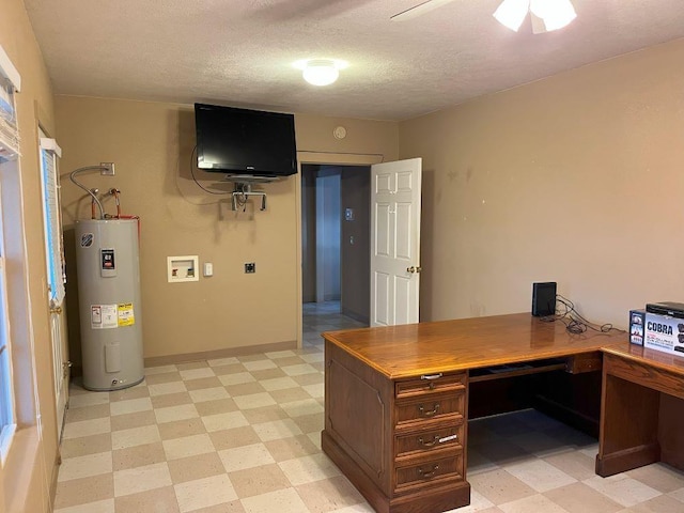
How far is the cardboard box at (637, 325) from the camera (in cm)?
275.4
